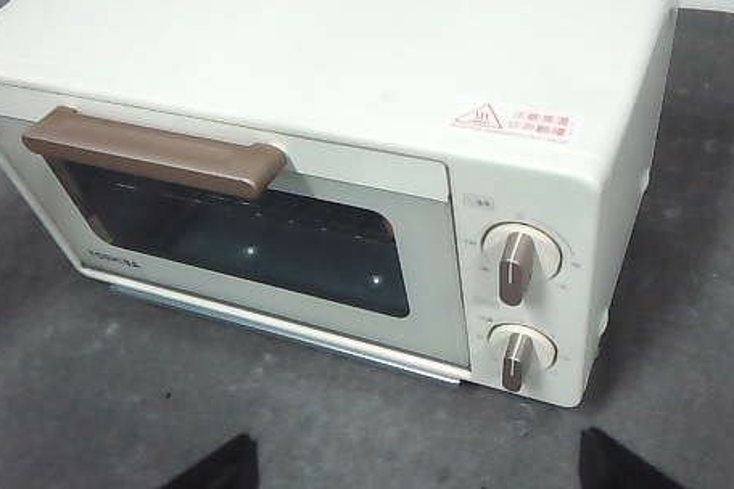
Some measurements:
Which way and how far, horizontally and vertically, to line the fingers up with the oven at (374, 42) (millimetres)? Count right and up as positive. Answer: (-21, 53)
